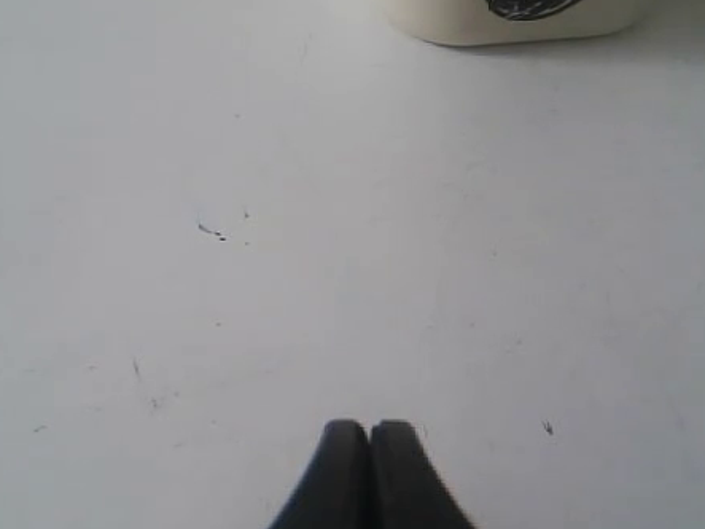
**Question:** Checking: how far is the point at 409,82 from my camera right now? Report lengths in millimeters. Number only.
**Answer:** 388

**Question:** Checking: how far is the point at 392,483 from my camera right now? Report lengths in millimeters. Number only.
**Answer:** 95

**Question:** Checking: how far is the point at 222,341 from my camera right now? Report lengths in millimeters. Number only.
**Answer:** 267

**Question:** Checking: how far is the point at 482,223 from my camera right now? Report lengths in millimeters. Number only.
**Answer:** 317

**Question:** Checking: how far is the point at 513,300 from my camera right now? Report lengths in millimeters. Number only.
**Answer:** 288

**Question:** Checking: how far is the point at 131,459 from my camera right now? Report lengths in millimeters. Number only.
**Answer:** 235

